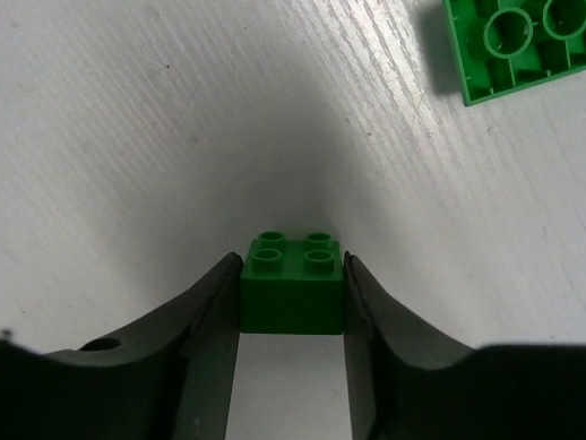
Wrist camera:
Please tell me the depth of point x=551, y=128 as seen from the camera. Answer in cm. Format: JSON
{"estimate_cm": 14.5}
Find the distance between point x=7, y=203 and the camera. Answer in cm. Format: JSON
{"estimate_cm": 16.1}
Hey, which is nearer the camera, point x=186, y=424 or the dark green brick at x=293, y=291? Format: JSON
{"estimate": "point x=186, y=424"}
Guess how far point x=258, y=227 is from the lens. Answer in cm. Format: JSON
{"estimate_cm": 16.0}
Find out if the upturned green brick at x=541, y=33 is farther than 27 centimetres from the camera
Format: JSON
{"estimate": false}
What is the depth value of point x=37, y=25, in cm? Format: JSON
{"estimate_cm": 14.2}
